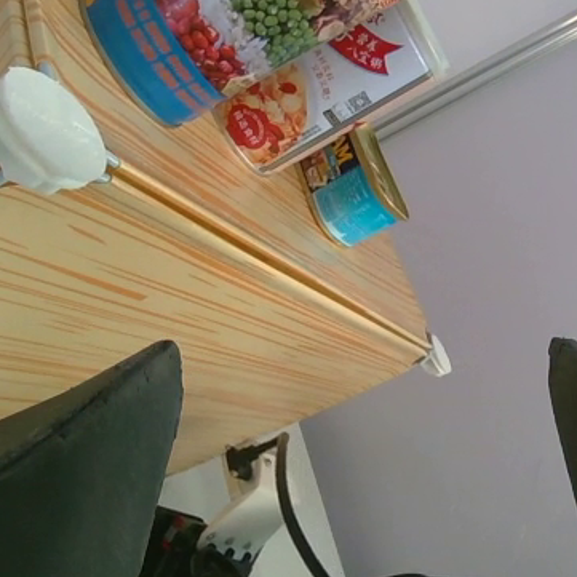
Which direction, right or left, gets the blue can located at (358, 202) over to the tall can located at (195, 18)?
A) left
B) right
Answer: A
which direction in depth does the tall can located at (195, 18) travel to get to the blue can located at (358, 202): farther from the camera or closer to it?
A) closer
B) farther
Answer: B
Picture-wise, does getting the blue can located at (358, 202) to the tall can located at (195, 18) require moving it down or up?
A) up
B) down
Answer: A
